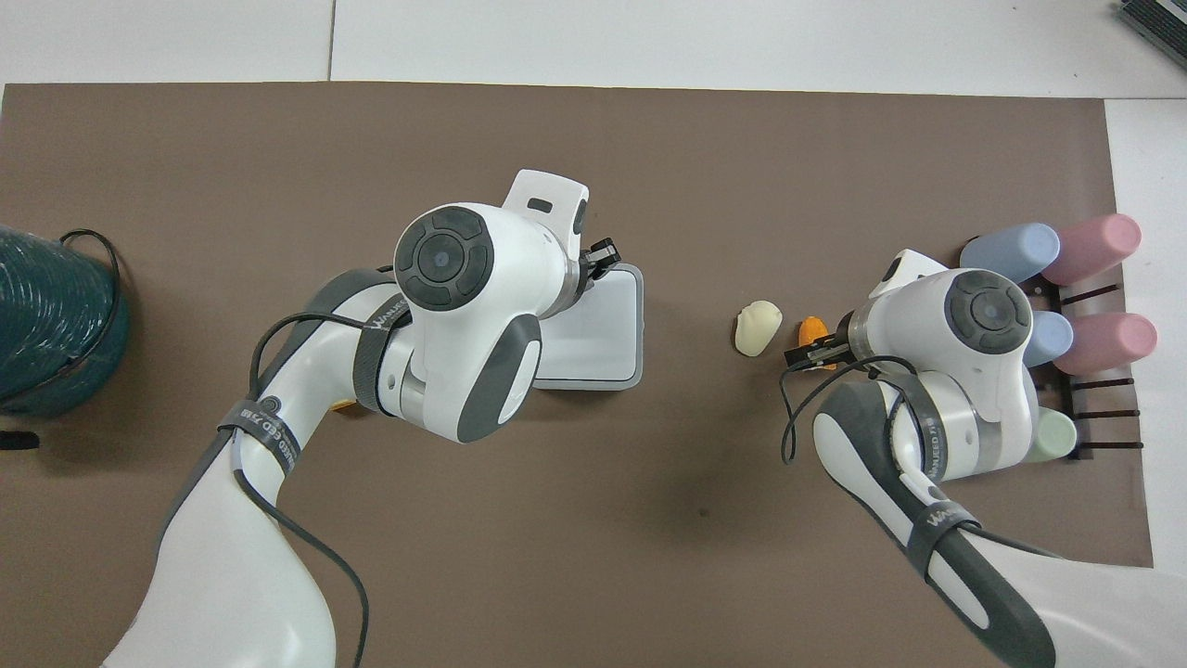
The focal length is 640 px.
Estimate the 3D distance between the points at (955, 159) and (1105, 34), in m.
0.315
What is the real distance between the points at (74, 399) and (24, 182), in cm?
33.4
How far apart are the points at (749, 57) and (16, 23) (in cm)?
109.1
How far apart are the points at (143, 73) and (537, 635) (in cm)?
97.7
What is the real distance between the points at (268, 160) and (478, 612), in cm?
69.0
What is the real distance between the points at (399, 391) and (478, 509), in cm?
42.4
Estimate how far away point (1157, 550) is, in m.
0.850
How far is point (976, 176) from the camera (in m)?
0.919
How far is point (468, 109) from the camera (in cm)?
92.6
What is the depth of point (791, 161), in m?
0.924
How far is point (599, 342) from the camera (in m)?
0.755
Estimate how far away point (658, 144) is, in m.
0.925
